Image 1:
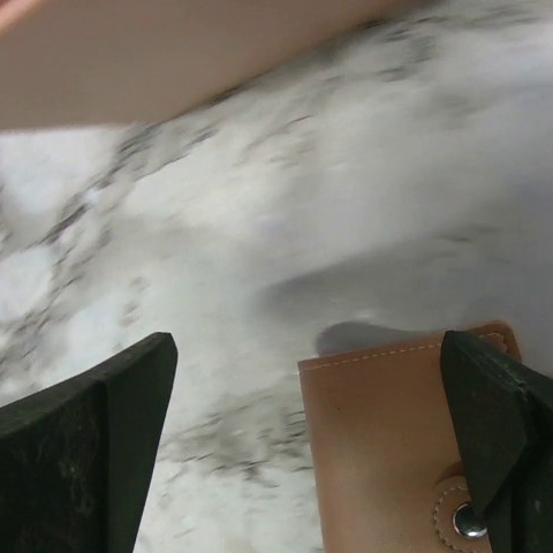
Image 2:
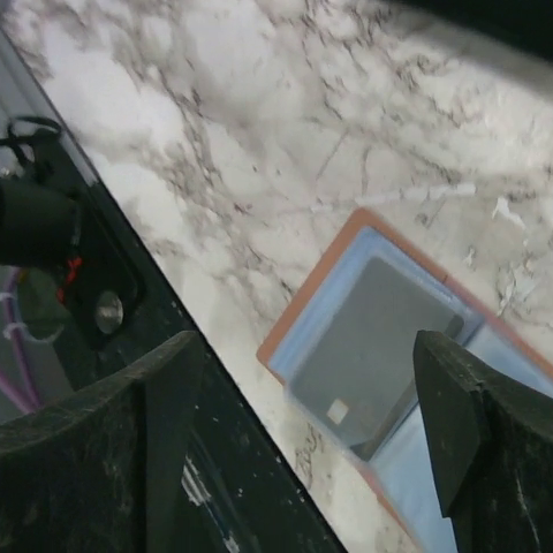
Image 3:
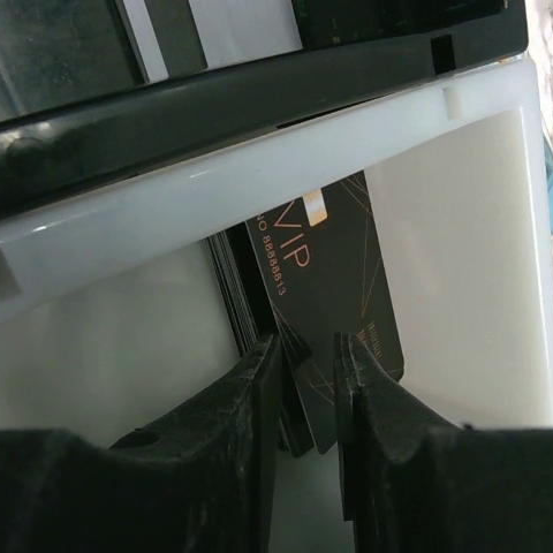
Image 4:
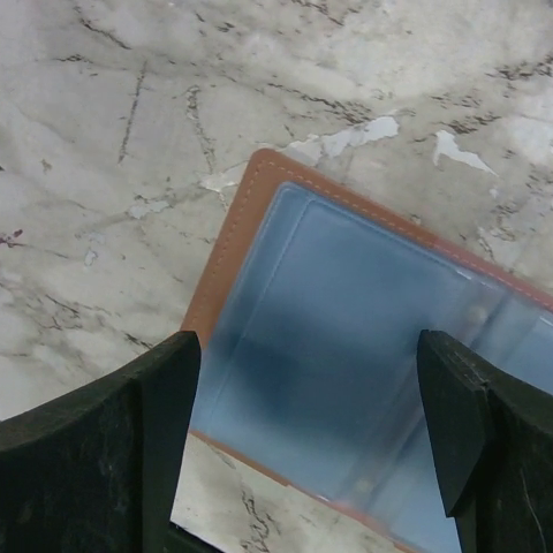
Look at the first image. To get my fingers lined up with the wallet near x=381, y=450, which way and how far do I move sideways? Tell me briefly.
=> It comes to 2.1 cm to the right.
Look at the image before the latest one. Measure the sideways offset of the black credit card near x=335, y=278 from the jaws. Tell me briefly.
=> I'd say 0.8 cm to the right.
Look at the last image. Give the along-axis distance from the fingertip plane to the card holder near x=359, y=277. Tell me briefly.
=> Close to 1.9 cm.
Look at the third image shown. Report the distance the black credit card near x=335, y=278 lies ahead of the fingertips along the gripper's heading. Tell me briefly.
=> That'd be 2.4 cm.
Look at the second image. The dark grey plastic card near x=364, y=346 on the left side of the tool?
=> No
